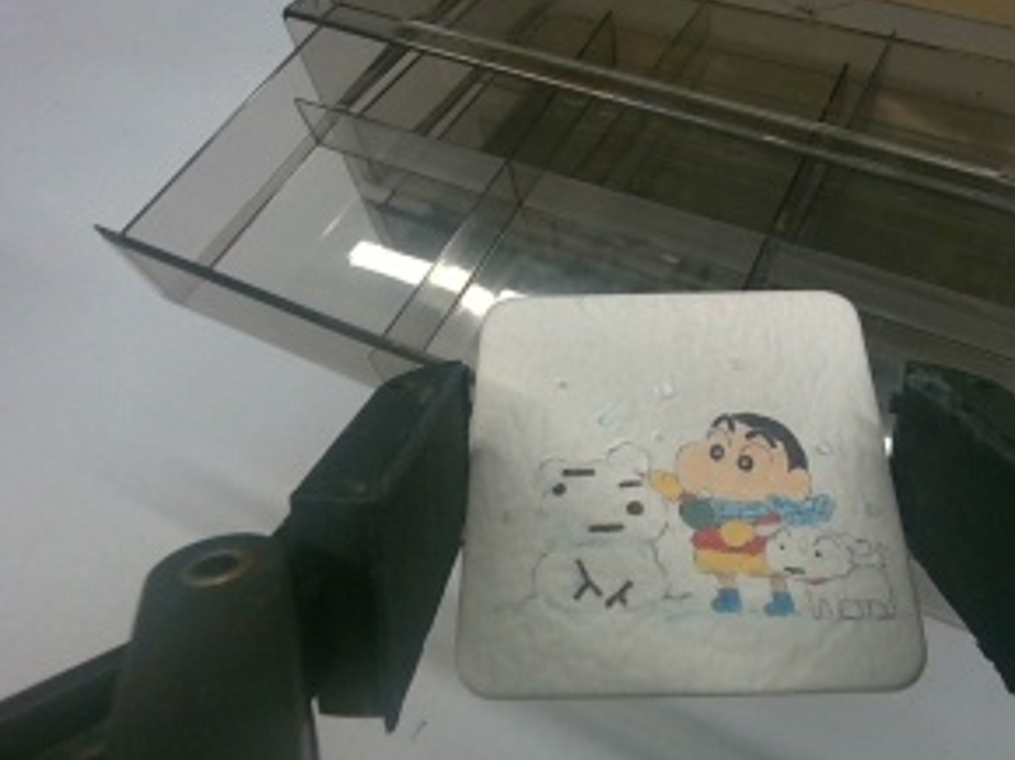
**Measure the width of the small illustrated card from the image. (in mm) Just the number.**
48

